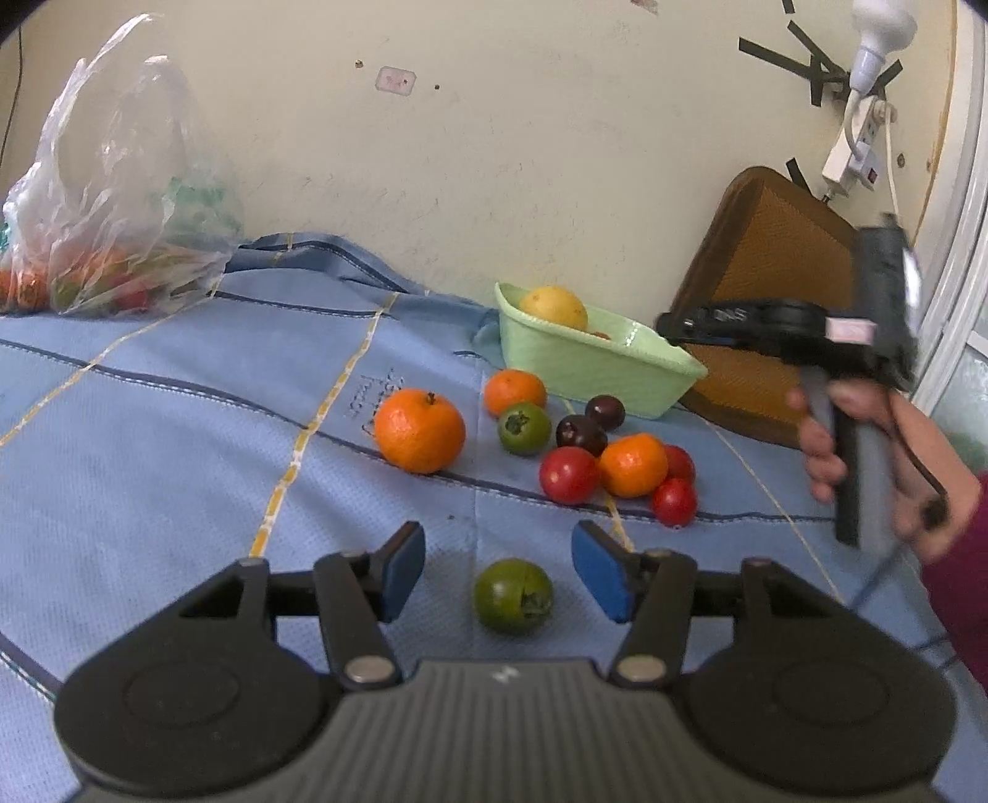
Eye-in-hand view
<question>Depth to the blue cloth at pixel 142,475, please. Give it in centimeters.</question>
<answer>approx. 14.4 centimeters</answer>
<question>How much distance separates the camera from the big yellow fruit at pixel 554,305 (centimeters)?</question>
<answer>approx. 38.5 centimeters</answer>
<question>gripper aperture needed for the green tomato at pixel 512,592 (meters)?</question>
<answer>approx. 0.026 meters</answer>
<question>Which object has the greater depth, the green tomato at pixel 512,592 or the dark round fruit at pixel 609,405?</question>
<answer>the dark round fruit</answer>
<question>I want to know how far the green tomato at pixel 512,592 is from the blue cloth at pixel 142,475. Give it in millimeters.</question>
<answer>approx. 154 millimeters</answer>
